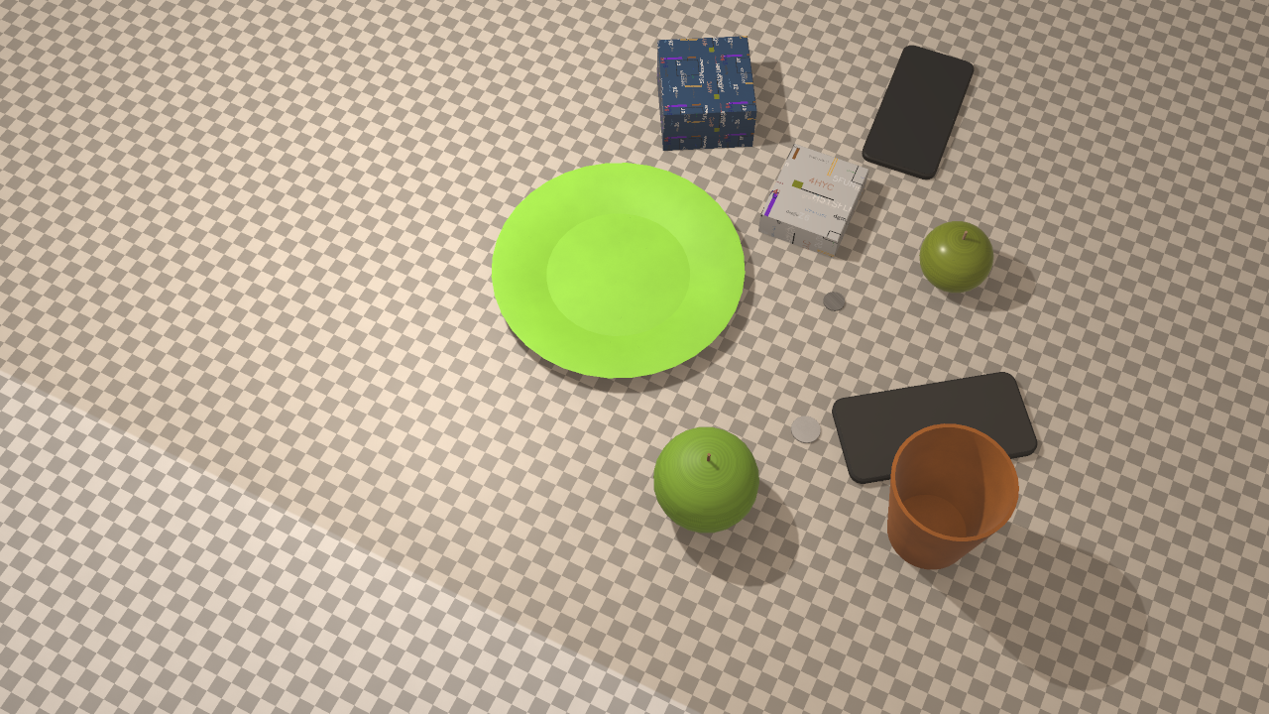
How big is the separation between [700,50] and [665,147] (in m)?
0.093

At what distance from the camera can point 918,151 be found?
1.210 meters

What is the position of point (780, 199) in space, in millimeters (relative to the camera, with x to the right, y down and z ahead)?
(128, -138, 1160)

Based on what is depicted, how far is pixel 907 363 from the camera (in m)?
1.117

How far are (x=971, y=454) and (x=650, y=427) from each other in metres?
0.257

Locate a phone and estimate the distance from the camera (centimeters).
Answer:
[918, 112], 123.1 centimeters

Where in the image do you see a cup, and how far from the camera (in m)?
(948, 494), 1.047 m

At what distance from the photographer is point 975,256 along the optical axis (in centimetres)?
110.4

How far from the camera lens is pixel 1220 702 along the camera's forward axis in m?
0.982

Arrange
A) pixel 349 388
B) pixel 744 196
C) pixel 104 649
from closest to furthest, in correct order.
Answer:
pixel 104 649
pixel 349 388
pixel 744 196

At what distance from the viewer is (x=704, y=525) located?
100.1 cm

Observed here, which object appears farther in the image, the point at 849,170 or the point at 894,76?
the point at 894,76

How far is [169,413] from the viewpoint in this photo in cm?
109.7

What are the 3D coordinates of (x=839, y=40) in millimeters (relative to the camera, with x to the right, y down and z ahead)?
(198, -307, 1283)

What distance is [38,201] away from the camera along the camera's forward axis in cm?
119.7

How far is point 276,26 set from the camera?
1294mm

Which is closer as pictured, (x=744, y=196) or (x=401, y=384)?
(x=401, y=384)

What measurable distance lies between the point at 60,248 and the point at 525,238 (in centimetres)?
41.3

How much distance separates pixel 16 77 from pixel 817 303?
2.587ft
